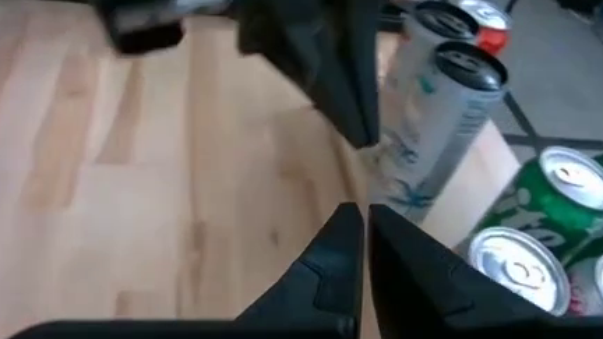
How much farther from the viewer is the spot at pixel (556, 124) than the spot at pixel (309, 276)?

202.7 cm

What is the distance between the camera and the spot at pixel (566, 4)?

312.3 cm

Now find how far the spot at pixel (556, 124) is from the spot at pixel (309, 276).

238.2 cm

